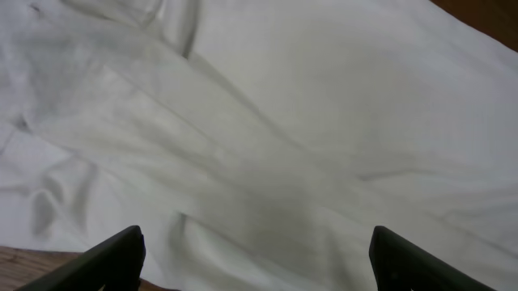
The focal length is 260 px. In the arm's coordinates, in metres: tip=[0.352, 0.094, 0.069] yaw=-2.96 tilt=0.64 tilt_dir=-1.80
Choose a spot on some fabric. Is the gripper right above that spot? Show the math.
Fabric: pixel (324, 126)
Where the gripper would land: (222, 211)
Error right in the image ≈ 0.078 m
Error up in the image ≈ 0.063 m
Image right, in the arm's axes = (cos(yaw), sin(yaw)) = (cos(-2.96), sin(-2.96)) = (-0.984, -0.181)
Image up, in the arm's axes = (-sin(yaw), cos(yaw)) = (0.181, -0.984)
Move = error right × image right + error up × image up = 0.078 × (-0.984, -0.181) + 0.063 × (0.181, -0.984) = (-0.065, -0.076) m
Goal = tip + move = (0.352, 0.094) + (-0.065, -0.076) = (0.287, 0.018) m
Distance to move = √((-0.065)² + (-0.076)²) = 0.100 m
Lined up (within 0.02 m)? 0.100 ≥ 0.02, so no
